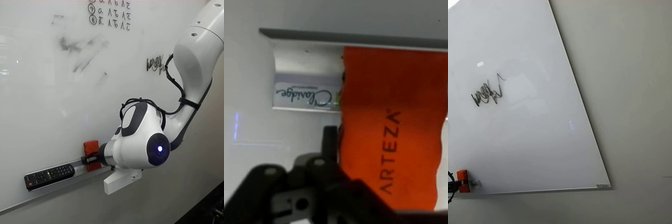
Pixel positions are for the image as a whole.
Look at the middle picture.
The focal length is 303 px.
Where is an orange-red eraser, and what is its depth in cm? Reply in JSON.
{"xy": [395, 83], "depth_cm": 15.0}
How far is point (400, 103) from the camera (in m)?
0.151
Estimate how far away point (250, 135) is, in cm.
21.7
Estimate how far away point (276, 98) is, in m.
0.195
